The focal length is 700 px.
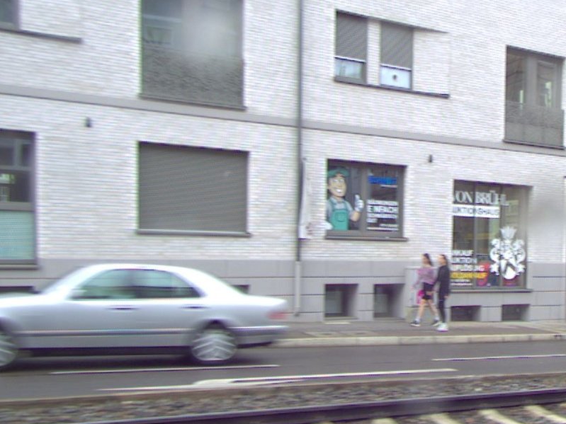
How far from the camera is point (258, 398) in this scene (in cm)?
714

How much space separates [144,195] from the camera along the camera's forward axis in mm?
15576

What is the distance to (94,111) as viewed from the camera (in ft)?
49.7

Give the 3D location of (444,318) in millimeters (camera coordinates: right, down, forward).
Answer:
(3760, 2379, 15866)

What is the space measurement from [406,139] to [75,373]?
419 inches

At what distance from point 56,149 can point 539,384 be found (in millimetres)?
10696

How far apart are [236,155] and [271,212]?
1.44 m

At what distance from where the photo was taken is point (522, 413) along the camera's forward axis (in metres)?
7.10

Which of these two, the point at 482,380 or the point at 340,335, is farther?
the point at 340,335

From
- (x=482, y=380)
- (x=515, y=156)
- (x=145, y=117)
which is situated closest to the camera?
(x=482, y=380)

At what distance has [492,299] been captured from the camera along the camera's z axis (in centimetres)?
1834

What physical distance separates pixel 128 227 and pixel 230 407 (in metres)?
8.86

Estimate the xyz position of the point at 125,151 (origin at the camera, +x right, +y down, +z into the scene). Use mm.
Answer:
(-3105, -1132, 15288)

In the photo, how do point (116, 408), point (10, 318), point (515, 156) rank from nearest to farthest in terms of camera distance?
point (116, 408) → point (10, 318) → point (515, 156)

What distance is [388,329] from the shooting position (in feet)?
48.2

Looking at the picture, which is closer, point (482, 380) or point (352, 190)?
point (482, 380)

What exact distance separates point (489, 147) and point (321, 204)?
507 centimetres

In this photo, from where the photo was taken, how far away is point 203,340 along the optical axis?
33.7 feet

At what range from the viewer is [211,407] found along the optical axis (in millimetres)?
6893

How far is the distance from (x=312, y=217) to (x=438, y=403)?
9623 mm

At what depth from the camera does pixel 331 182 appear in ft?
56.1

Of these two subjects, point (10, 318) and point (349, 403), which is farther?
point (10, 318)

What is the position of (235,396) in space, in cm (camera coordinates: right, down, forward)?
(-48, 180, 714)
